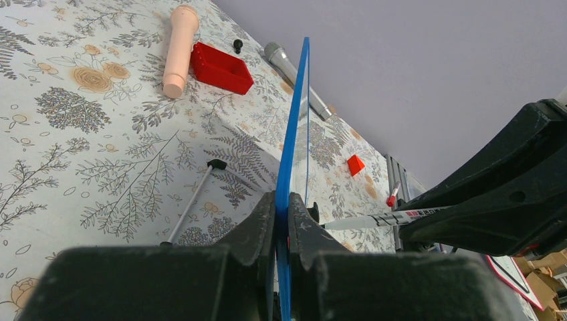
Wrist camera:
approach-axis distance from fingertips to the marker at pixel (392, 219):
23 millimetres
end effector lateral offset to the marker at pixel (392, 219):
82 millimetres right
